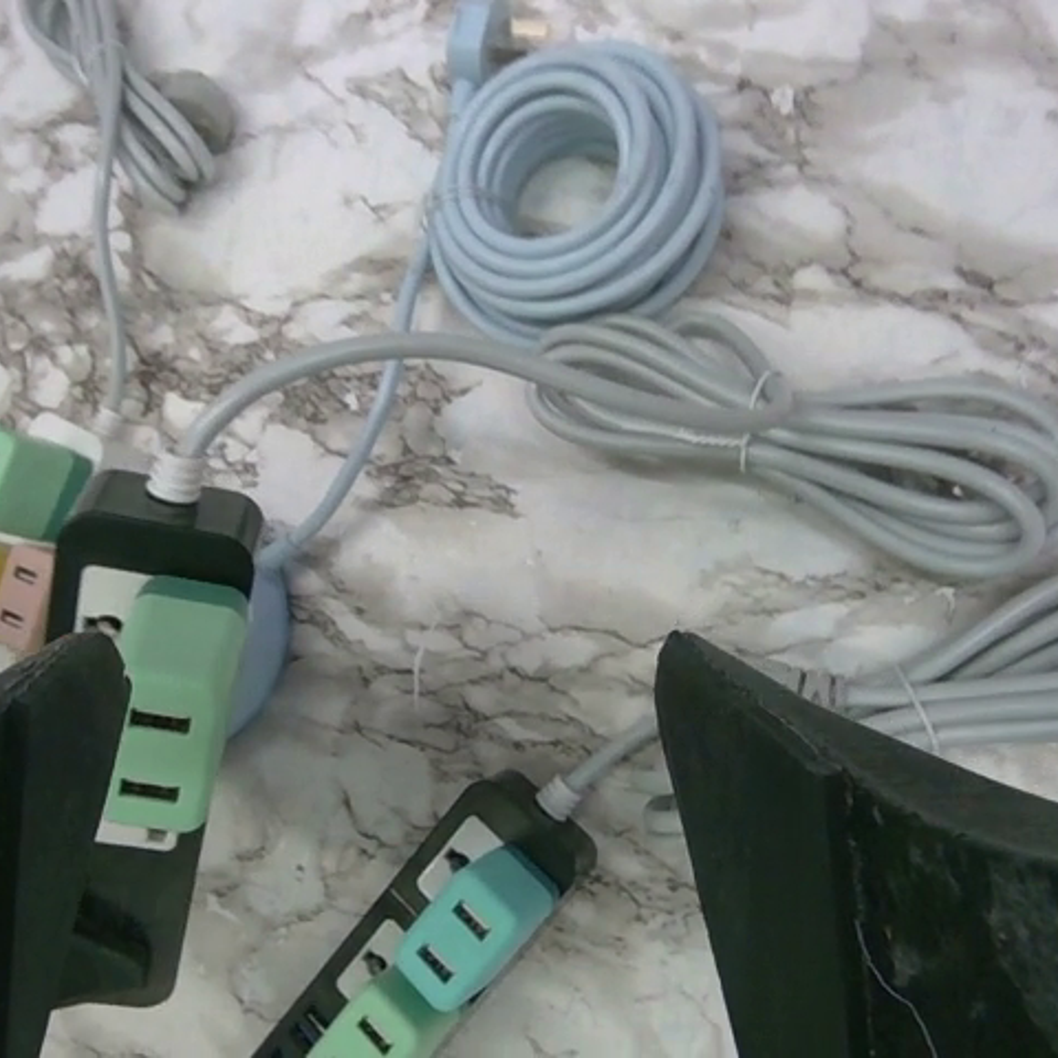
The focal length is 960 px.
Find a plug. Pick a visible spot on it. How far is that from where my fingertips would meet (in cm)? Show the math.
Where the fingertips would meet: at (383, 656), depth ≈ 14.9 cm
Plug: at (18, 483), depth ≈ 38.9 cm
Forward = object depth - fingertip depth = 38.9 - 14.9 = 24.0 cm
Right of the fingertips ≈ -15.8 cm
Down from the fingertips ≈ -4.0 cm
Total distance = sqrt(forward^2 + right^2 + down^2) = sqrt(24.0^2 + (-15.8)^2 + (-4.0)^2) = 29.0 cm
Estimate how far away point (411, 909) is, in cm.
33.8
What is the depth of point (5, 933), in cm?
10.8
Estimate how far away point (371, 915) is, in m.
0.345
